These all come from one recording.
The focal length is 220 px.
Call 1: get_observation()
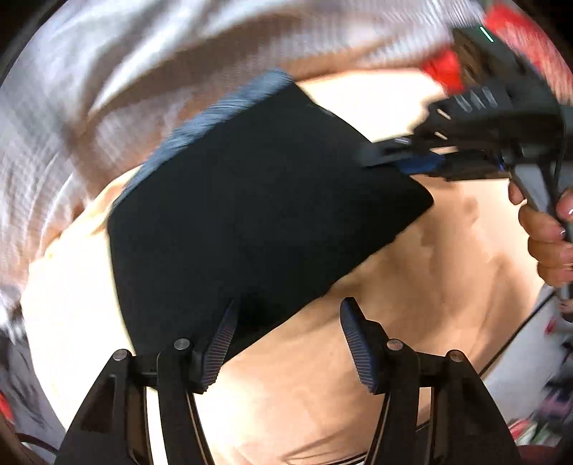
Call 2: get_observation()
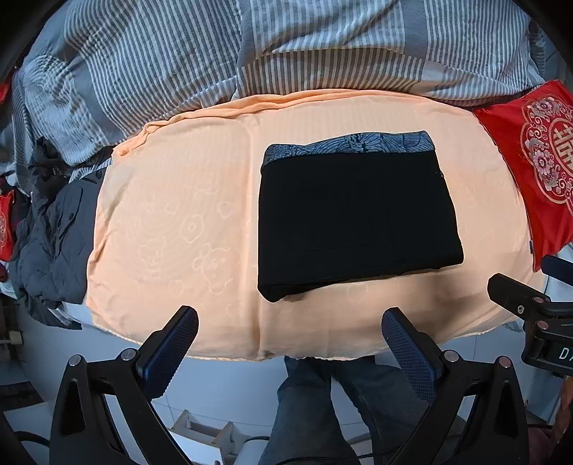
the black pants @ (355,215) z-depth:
243 mm
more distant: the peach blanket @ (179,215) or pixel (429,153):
the peach blanket @ (179,215)
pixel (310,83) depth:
348 mm
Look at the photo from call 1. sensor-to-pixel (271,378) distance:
185 mm
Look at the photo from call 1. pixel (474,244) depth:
185 mm
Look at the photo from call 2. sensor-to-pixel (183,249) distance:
334 mm
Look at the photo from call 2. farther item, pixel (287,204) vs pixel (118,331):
pixel (118,331)
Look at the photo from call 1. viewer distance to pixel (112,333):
199 mm
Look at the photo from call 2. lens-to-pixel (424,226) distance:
225 mm
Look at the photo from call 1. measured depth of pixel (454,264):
183 mm
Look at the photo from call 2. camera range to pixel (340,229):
244 mm
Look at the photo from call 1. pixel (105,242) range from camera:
229 mm
